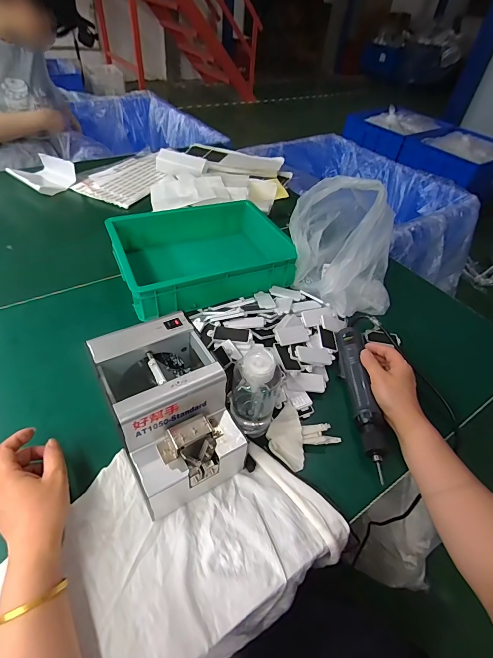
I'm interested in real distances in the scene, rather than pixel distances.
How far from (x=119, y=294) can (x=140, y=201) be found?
1.234 ft

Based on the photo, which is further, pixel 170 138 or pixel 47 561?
pixel 170 138

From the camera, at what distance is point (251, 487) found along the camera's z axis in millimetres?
443

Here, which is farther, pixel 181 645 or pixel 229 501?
pixel 229 501

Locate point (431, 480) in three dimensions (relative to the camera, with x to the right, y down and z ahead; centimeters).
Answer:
(24.1, 19.6, 45.1)

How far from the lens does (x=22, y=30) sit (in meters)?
1.033

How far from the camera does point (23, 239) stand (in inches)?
29.91

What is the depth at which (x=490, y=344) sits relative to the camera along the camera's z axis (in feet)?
2.405

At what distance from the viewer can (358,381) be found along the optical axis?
1.783ft

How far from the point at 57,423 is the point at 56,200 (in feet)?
2.143

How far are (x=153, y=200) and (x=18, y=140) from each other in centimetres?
59.1

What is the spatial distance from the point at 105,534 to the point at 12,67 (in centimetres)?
130.1

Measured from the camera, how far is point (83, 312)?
61.3cm

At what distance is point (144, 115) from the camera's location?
5.324 feet

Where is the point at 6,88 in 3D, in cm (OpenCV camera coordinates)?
(-70.4, -70.4, 101.7)

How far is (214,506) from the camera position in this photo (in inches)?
16.75

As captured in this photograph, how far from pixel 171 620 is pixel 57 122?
4.254 feet

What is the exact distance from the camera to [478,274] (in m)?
1.957

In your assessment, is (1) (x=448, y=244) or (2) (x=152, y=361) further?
(1) (x=448, y=244)

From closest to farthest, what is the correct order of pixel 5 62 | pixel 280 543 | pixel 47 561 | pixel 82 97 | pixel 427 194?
pixel 47 561, pixel 280 543, pixel 5 62, pixel 427 194, pixel 82 97

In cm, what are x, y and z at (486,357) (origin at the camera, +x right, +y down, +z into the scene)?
(52.9, 6.2, 76.3)

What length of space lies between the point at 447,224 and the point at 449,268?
0.207 metres

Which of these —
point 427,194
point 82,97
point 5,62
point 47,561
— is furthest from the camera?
point 82,97
